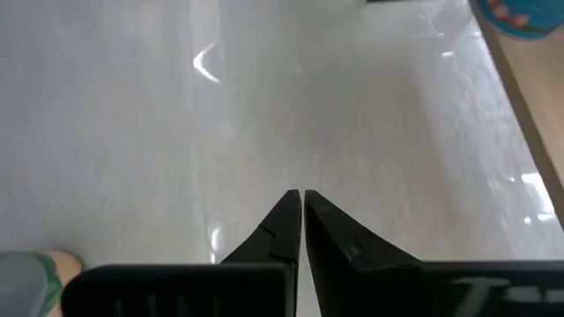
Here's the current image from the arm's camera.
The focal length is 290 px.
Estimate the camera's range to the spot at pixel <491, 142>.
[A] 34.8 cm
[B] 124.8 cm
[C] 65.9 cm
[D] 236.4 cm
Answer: A
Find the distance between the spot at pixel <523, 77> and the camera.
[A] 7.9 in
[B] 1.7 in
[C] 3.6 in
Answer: A
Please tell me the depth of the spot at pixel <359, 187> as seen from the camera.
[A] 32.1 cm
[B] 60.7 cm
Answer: A
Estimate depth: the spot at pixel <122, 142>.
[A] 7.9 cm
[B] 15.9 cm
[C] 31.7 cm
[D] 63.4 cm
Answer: C
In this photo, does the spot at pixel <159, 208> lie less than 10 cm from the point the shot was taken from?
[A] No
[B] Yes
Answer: A
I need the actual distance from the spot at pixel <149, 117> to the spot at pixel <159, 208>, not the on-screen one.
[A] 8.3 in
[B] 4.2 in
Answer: B
